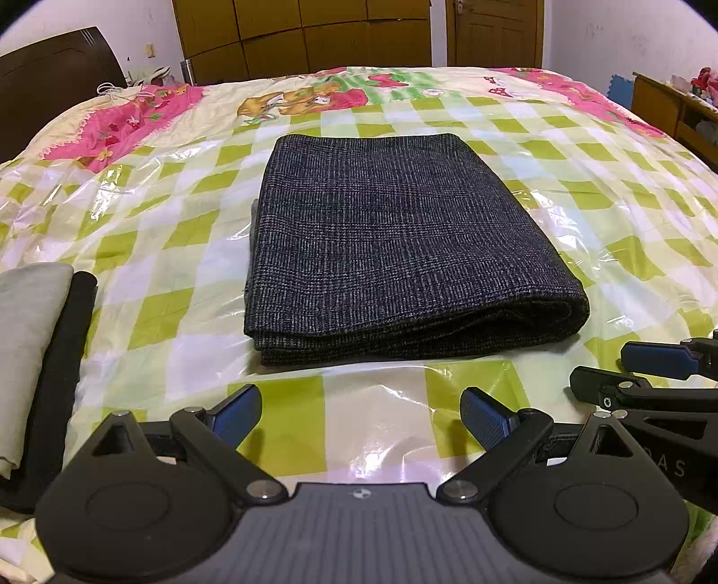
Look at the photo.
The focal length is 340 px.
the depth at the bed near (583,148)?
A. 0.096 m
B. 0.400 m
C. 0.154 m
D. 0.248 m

B.

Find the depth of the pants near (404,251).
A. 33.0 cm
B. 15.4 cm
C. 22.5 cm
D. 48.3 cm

C.

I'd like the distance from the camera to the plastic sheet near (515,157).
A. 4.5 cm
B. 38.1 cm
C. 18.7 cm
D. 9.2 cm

B.

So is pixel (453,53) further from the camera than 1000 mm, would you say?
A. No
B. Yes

B.

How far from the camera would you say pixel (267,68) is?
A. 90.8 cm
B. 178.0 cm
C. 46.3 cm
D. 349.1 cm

B.

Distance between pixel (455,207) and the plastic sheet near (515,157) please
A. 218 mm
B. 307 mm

A.

